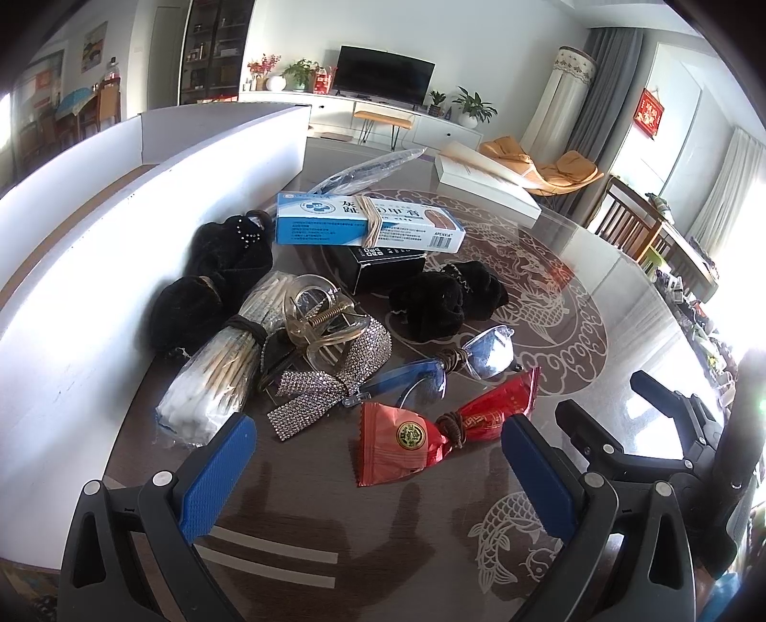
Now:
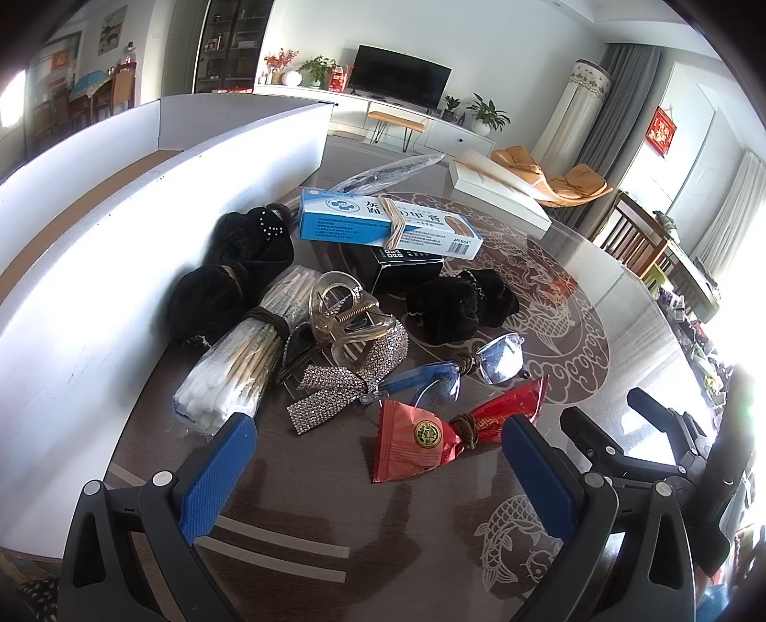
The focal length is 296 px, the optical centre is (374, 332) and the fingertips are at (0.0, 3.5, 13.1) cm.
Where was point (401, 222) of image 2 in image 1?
[378, 219]
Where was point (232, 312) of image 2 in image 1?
[209, 322]
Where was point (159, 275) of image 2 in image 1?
[139, 290]
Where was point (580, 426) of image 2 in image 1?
[577, 421]
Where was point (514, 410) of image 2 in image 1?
[505, 406]
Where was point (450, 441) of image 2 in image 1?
[436, 442]
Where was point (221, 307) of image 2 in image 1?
[198, 318]
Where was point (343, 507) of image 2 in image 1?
[329, 512]
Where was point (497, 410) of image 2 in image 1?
[486, 406]
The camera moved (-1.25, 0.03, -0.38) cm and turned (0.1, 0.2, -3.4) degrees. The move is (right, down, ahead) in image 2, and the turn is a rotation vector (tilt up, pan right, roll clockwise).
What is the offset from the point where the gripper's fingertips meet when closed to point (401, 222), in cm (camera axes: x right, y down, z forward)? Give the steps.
Same point in image 1: (378, 219)
Lens distortion: too large to triangulate
Depth by eye ≈ 19.8 cm
Right of the camera ≈ 1.9 cm
Down from the camera ≈ -7.8 cm
From the fingertips = (right, down, depth) - fingertips = (1.9, -7.8, 19.8) - (0.0, 3.5, 13.1) = (1.9, -11.3, 6.7) cm
Between the fingers? no
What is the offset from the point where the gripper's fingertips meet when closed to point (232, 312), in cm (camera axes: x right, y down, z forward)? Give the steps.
Same point in image 1: (209, 322)
Lens distortion: too large to triangulate
Depth by eye ≈ 14.9 cm
Right of the camera ≈ -7.8 cm
Down from the camera ≈ -1.1 cm
From the fingertips = (right, down, depth) - fingertips = (-7.8, -1.1, 14.9) - (0.0, 3.5, 13.1) = (-7.8, -4.6, 1.8) cm
Between the fingers? no
